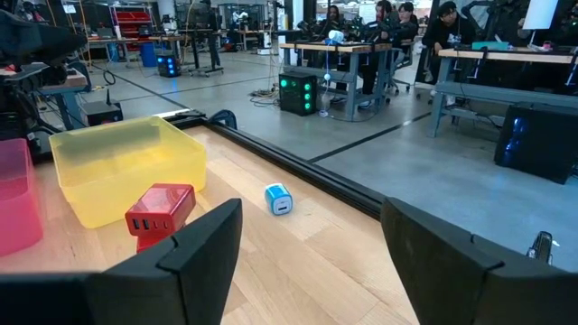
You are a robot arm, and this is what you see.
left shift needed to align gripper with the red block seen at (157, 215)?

yes

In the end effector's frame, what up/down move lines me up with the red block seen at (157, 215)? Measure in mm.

down by 82

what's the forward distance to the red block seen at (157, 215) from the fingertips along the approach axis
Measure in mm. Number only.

134

